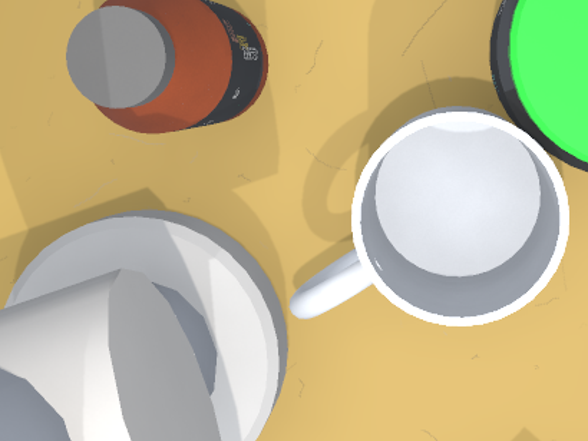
The camera sees the mug located at 451,222 at a depth of 498 mm.
Along the camera's viewing axis, the bottle located at 167,60 is 364 mm out.
From the viewpoint of this photo, the spot at 412,141 is 496 mm away.
The spot at 162,19 has a depth from the camera of 382 mm.
The camera sees the spot at 393,238 at a depth of 502 mm.
The distance from the camera to the spot at 283,375 comes out to 505 mm.
